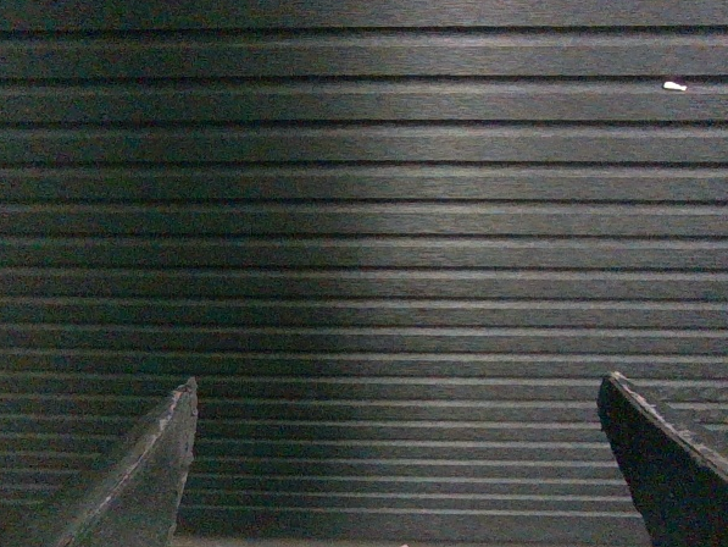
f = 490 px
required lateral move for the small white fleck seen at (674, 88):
right
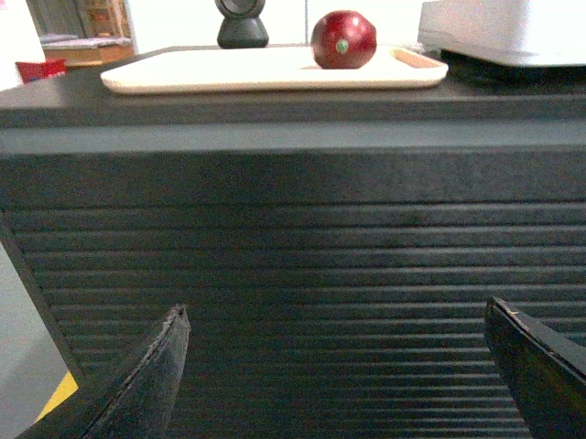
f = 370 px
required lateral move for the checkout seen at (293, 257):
left
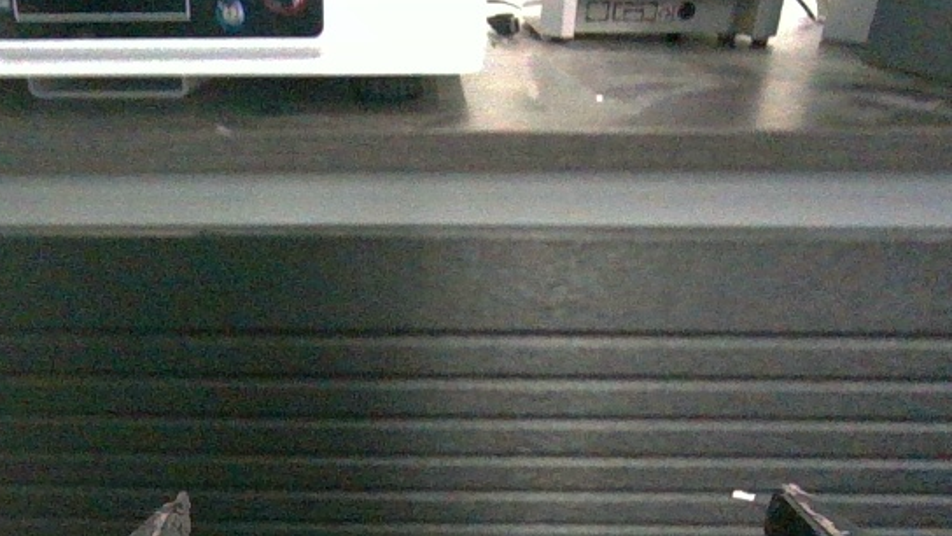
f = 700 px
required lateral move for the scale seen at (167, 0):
left
